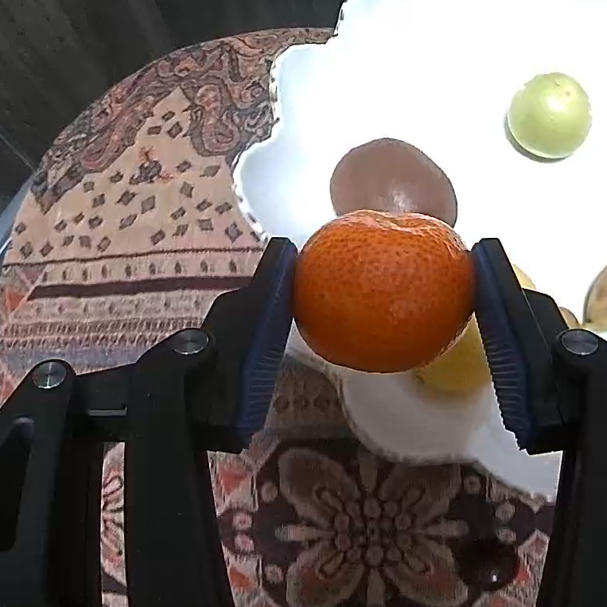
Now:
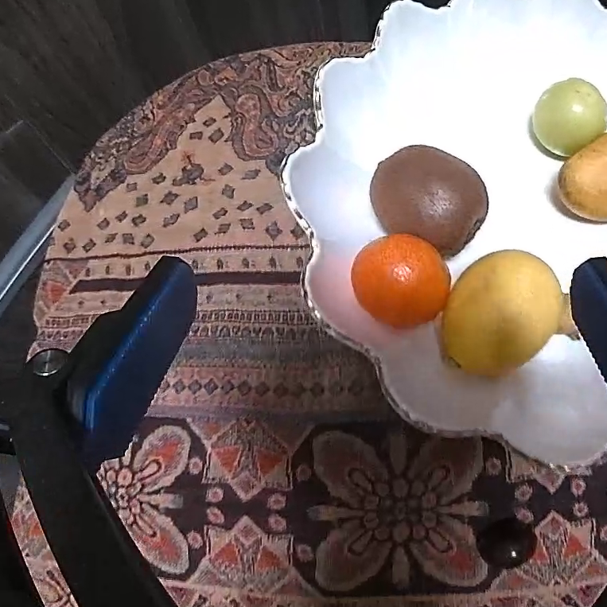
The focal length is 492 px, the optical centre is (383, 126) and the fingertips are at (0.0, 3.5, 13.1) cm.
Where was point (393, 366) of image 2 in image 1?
[353, 386]
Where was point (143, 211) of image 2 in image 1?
[100, 212]
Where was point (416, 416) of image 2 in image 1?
[377, 438]
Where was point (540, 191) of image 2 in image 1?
[518, 195]
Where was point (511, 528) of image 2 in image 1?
[492, 549]
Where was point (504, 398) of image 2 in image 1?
[480, 422]
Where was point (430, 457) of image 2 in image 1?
[404, 476]
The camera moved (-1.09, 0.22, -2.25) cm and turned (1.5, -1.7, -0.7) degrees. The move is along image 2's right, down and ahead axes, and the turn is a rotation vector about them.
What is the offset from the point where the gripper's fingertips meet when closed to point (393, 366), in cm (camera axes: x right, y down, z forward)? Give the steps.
Match in image 1: (353, 386)
Lens distortion: too large to triangulate
Estimated depth ≈ 18.8 cm
Right of the camera ≈ 0.4 cm
Down from the camera ≈ 10.0 cm
Offset = (right, down, depth) − fingertips = (0.4, 10.0, 18.8) − (0.0, 3.5, 13.1) = (0.4, 6.5, 5.7) cm
Between the fingers? no
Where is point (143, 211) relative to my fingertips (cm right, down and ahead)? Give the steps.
Match in image 1: (100, 212)
Lens distortion: too large to triangulate
Estimated depth ≈ 29.1 cm
Right of the camera ≈ -15.7 cm
Down from the camera ≈ 5.5 cm
Offset = (right, down, depth) − fingertips = (-15.7, 5.5, 29.1) − (0.0, 3.5, 13.1) = (-15.7, 2.0, 16.0) cm
Between the fingers? no
